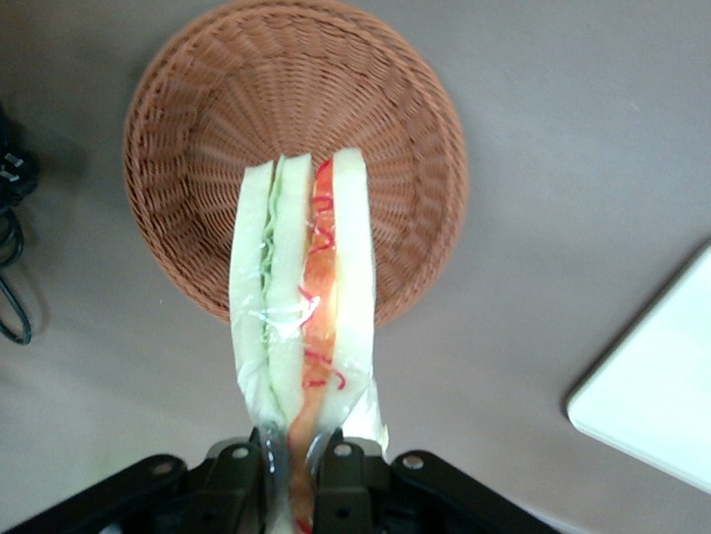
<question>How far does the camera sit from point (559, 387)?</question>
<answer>approximately 500 millimetres</answer>
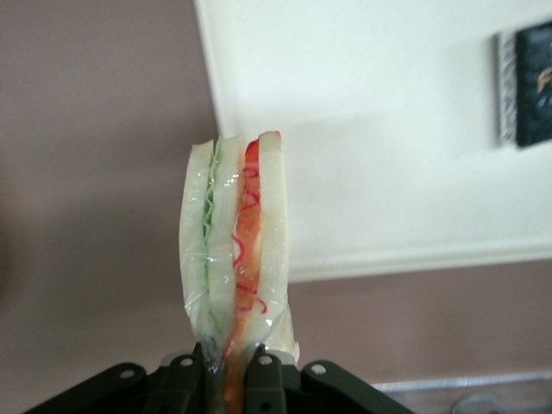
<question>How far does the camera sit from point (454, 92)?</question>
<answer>approximately 234 millimetres</answer>
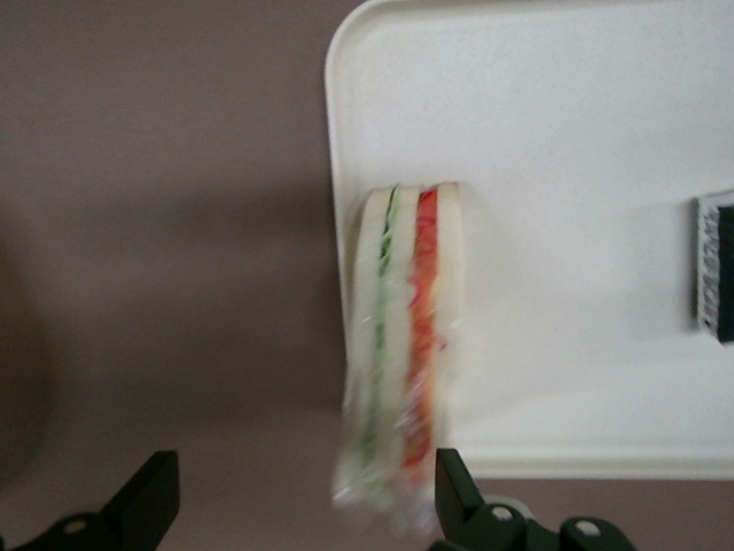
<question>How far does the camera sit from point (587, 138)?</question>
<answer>approximately 225 millimetres</answer>
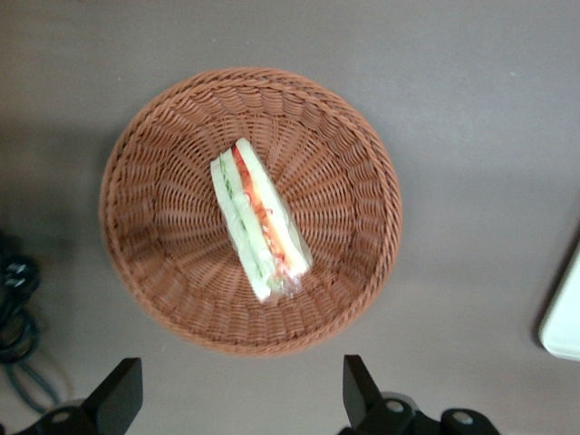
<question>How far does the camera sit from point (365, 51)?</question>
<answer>approximately 353 millimetres</answer>
